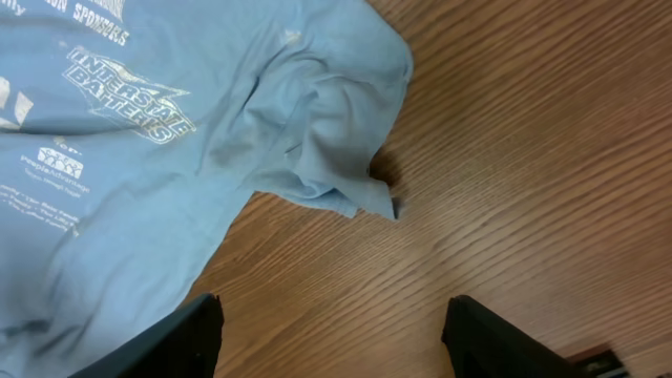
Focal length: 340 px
In terms of distance from the camera, by what margin does the point at (27, 296) exceed the point at (528, 183) (m)? Answer: roughly 0.107 meters
depth from camera for the point at (331, 239)
Answer in m. Answer: roughly 0.316 meters
What's the distance from my viewpoint to the point at (44, 51) (m)? Answer: roughly 0.272 meters
Range to the point at (541, 219) (m)? Answer: roughly 0.288 meters
Compute the depth difference, the point at (468, 264) minus the point at (150, 45). Answer in m. Answer: roughly 0.049 meters
